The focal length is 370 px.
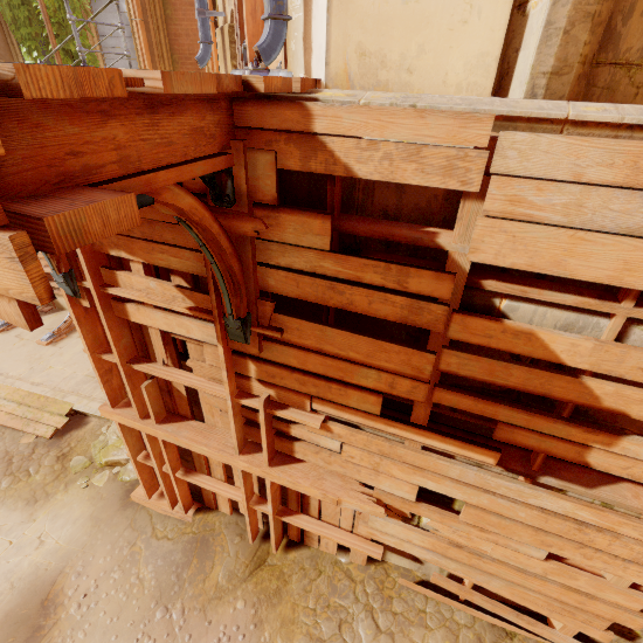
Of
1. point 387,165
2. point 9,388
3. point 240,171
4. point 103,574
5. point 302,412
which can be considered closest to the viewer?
point 387,165

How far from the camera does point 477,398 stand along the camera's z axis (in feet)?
7.64

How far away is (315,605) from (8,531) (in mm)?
4404

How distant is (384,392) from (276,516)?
2.28m

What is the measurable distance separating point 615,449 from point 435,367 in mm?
1121

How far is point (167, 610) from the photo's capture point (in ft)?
12.8

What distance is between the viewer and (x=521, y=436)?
7.71 feet

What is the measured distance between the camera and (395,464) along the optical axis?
2915 millimetres

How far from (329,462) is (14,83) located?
3.06 m

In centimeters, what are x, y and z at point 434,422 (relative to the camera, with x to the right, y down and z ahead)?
(89, 80, 289)

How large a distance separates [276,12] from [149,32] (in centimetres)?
1221

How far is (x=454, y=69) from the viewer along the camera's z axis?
241 centimetres

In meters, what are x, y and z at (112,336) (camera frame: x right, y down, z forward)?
(-1.85, 0.14, 3.35)

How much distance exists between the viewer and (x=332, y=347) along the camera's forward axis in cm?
258

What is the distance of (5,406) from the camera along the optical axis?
273 inches

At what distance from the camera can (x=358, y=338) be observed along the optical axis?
8.06ft

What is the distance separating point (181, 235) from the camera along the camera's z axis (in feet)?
8.53

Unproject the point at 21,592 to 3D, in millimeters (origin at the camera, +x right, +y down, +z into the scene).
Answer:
(-3477, 3149, 4254)

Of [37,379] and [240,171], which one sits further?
[37,379]

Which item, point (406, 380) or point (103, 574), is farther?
point (103, 574)

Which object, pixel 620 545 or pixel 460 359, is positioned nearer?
pixel 460 359

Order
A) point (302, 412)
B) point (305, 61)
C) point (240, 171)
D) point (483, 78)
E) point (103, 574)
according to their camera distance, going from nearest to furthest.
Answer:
point (240, 171)
point (483, 78)
point (305, 61)
point (302, 412)
point (103, 574)

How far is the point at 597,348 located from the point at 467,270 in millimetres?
777
